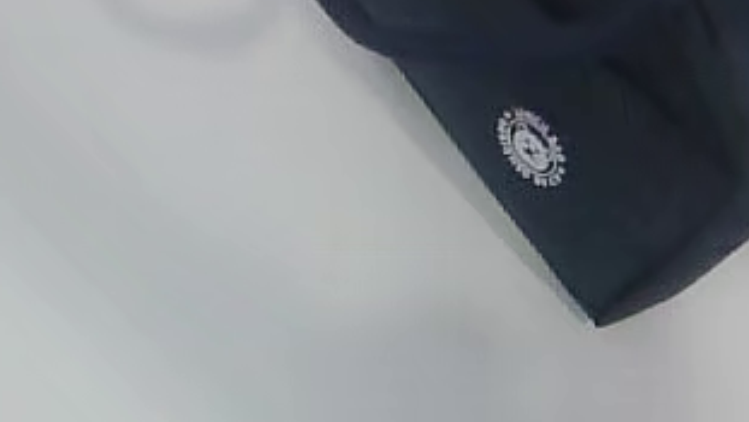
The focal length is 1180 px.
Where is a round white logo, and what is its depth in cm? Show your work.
Location: (526, 138)
Edges: (506, 109), (556, 184)
Size in the image = √((556 − 506)² + (184 − 109)²) = 90 px
Real size ≈ 3.4 cm
Distance from the camera = focal length × real size ÷ size in the image = 1180 × 3.4 ÷ 90 = 44.6 cm
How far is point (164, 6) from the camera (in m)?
0.522
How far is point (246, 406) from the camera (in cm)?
47.0
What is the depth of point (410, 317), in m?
0.492
